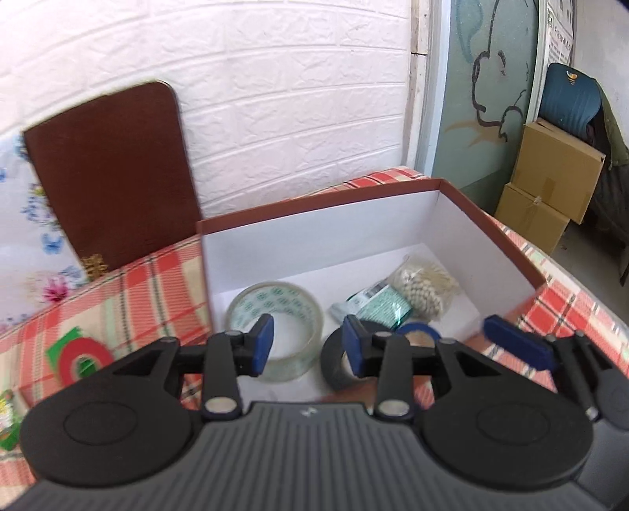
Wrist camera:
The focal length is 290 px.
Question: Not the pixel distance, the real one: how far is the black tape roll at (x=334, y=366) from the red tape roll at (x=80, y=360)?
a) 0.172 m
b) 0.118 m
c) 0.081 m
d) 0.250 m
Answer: d) 0.250 m

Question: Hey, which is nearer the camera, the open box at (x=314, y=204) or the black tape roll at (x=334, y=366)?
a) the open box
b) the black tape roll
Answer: b) the black tape roll

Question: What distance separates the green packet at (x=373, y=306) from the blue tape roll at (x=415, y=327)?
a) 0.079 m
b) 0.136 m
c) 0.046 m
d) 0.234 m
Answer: c) 0.046 m

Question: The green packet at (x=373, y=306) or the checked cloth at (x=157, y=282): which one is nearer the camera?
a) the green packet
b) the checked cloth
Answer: a) the green packet

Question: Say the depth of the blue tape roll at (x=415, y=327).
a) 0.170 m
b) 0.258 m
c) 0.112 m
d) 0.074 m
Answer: b) 0.258 m

